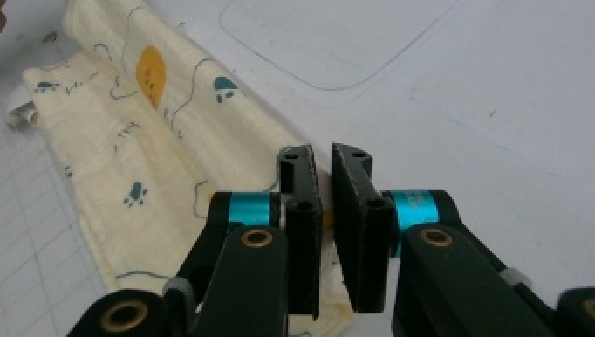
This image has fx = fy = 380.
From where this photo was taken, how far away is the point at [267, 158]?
The depth is 15.6 centimetres.

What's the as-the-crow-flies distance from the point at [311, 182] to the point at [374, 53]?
It's about 14.6 centimetres.

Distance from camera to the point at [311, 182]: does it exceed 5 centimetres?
Yes

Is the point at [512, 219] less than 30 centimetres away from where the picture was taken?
Yes

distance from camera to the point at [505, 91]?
I'd estimate 17.6 centimetres.

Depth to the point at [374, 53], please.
It's roughly 21.1 centimetres from the lens.

